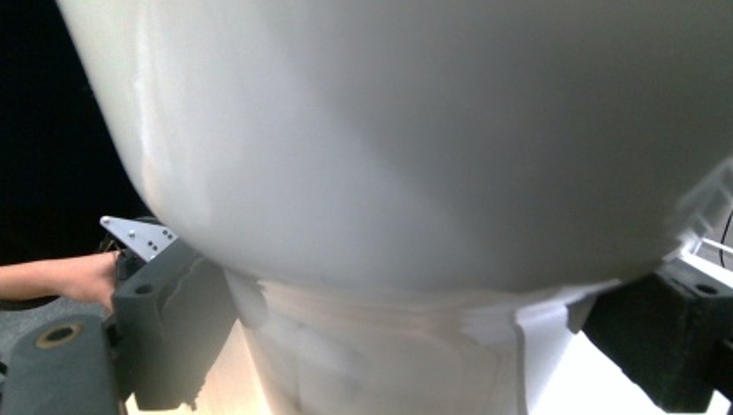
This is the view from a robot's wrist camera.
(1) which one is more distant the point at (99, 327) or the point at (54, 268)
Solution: The farther one is the point at (54, 268).
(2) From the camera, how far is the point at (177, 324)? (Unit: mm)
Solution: That's 69 millimeters.
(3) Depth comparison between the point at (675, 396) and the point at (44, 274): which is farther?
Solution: The point at (44, 274) is more distant.
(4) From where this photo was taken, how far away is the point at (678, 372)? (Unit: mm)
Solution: The point at (678, 372) sits about 66 millimeters away.
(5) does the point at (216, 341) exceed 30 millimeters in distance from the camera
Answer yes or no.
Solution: yes
